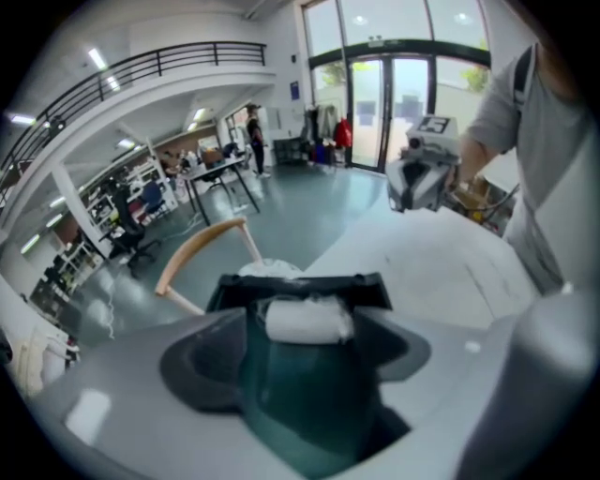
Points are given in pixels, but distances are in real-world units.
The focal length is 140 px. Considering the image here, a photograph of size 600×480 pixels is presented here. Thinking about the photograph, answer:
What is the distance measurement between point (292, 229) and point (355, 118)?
267.1 centimetres

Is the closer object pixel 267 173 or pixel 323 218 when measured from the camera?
pixel 323 218

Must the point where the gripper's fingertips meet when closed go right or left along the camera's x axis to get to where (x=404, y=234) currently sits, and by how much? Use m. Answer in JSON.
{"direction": "right", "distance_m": 0.202}

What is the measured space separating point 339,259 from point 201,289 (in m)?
1.322

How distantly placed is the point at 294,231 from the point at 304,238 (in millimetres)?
160

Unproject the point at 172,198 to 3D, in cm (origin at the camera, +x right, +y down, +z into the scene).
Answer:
(-312.3, -104.4, 264.5)

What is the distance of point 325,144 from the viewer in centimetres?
271.0

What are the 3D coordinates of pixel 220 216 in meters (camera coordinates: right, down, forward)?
(-1.211, -0.381, 1.956)

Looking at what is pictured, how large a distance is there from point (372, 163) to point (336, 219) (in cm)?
197.3

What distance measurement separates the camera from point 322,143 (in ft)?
8.942

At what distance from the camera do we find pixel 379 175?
2.572m

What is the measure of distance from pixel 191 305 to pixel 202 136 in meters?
7.374

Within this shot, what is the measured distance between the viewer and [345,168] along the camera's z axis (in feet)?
9.889

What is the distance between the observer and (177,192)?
8.924 feet

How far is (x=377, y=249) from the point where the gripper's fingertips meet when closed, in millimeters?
178

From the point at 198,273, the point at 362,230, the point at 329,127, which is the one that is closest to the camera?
the point at 362,230

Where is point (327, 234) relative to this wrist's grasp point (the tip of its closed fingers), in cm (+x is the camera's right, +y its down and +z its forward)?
(26.7, -11.8, 130.9)

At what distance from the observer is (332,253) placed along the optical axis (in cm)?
23.8

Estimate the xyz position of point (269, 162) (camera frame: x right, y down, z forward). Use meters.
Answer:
(-0.910, -2.301, 3.764)

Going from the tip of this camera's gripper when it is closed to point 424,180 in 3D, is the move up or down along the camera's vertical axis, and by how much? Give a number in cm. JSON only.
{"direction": "up", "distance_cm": 13.6}

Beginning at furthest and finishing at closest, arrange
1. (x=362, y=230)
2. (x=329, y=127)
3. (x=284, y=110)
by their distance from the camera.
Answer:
(x=284, y=110)
(x=329, y=127)
(x=362, y=230)

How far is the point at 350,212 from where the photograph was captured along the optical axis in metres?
1.677

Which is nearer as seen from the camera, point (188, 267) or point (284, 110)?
point (188, 267)

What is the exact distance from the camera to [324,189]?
2.205 metres

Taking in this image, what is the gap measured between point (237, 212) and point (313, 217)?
114.1 centimetres

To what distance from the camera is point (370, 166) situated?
2.577m

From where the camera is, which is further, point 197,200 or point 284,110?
point 284,110
